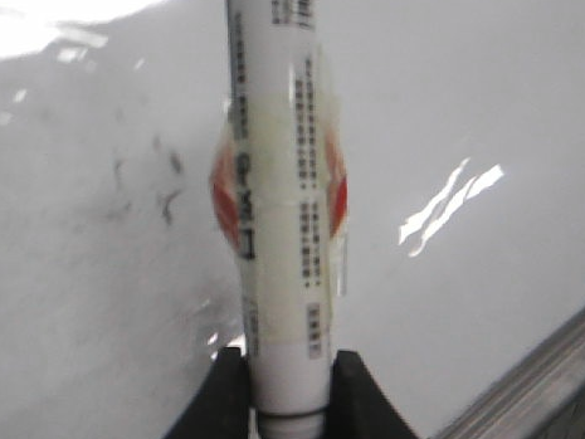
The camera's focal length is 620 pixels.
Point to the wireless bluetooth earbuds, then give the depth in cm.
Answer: The camera can't see the wireless bluetooth earbuds from here.
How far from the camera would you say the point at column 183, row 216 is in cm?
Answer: 16.9 cm
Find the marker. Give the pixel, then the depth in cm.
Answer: column 278, row 194, 10.4 cm
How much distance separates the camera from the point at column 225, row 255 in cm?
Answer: 17.2 cm
